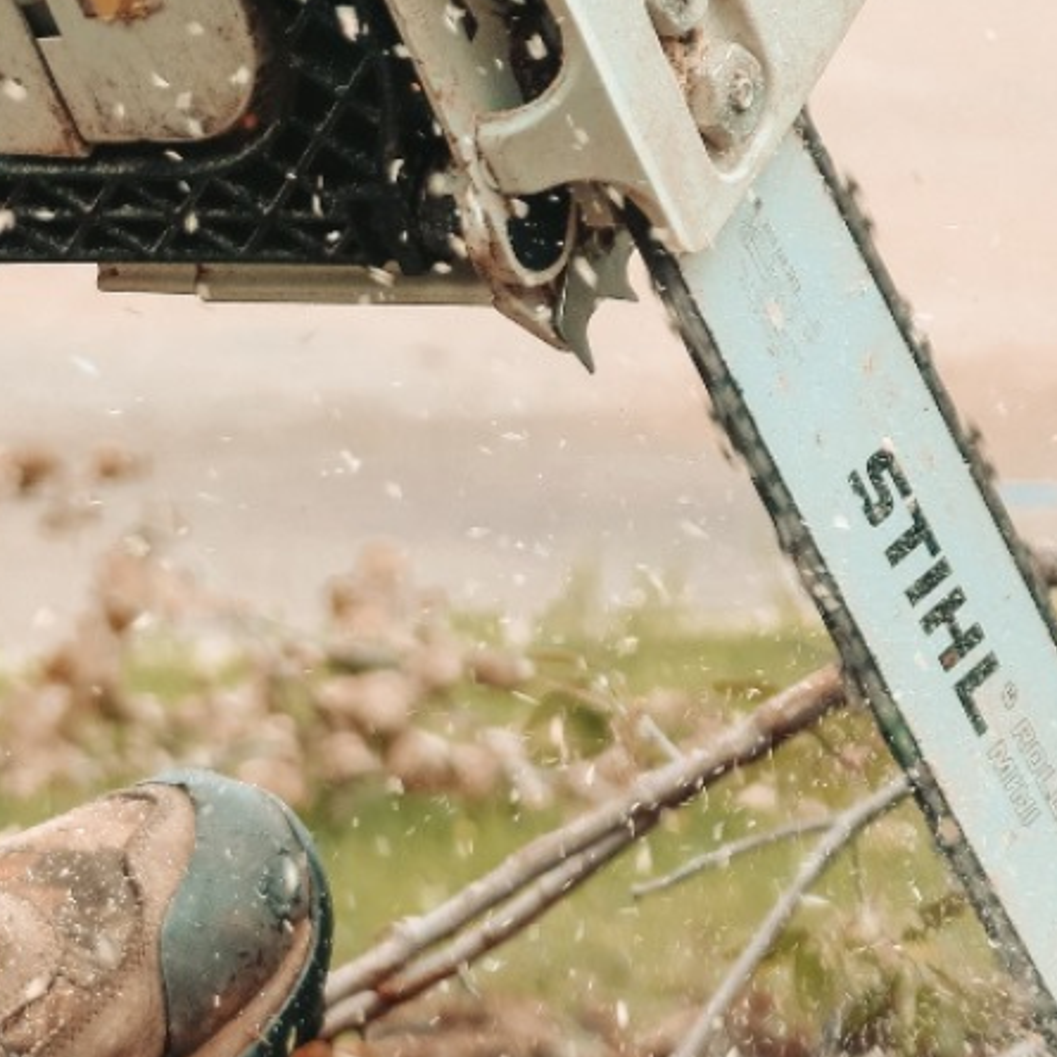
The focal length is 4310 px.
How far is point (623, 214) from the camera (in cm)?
118.1
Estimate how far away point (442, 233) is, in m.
1.186
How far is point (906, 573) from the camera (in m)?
1.273
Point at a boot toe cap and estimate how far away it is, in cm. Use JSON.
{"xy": [236, 908], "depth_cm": 122.7}
